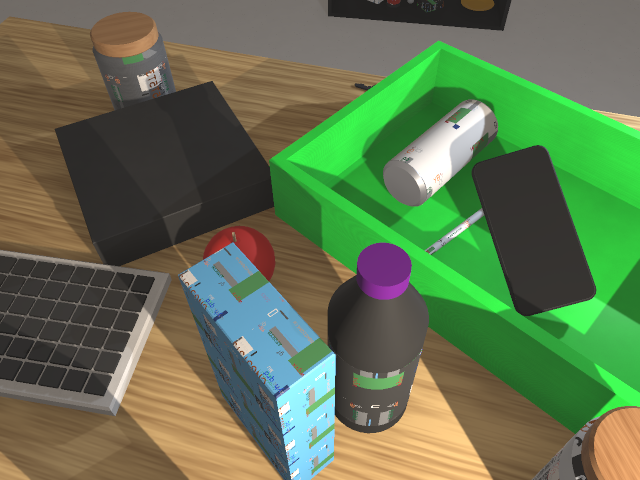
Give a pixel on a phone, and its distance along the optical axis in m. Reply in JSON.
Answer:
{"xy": [533, 231], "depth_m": 0.482}

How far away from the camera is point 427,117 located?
64.9cm

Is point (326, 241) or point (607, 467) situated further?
point (326, 241)

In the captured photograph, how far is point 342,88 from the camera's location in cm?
69.1

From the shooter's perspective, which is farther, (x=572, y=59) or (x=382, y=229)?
(x=572, y=59)

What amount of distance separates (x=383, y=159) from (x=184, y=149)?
21.0 centimetres

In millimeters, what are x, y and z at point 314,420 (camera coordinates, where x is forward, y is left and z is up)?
(324, 3, -105)

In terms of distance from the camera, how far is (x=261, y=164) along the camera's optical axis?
54.8 centimetres

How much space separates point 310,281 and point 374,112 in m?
0.194

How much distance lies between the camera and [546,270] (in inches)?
18.77

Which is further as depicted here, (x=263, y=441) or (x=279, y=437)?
(x=263, y=441)

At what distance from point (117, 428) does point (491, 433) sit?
285mm

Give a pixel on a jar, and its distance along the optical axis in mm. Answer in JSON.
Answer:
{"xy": [131, 58], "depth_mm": 589}

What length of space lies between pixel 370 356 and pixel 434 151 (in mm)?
271

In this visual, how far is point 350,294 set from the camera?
1.075 feet

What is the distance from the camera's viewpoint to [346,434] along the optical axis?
0.423 meters

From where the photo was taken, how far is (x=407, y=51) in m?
2.236

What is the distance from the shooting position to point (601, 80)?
209.9 centimetres

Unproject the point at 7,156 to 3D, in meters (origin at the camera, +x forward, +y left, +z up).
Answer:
(0.622, 0.348, 0.093)
